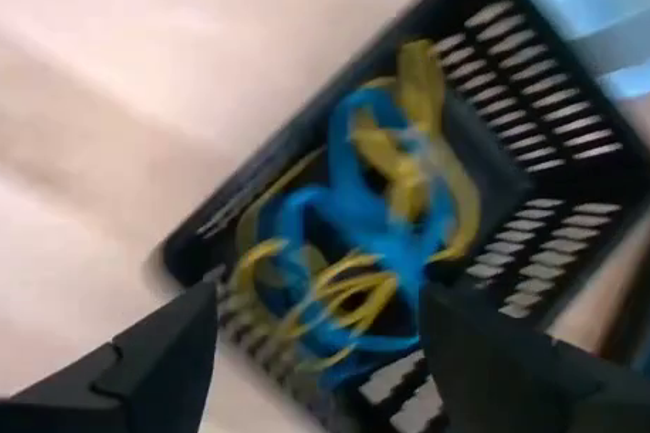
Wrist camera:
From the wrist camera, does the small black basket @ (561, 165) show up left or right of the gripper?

Right

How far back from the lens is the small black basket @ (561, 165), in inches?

8 inches

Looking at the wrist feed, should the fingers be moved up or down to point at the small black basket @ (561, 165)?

Up

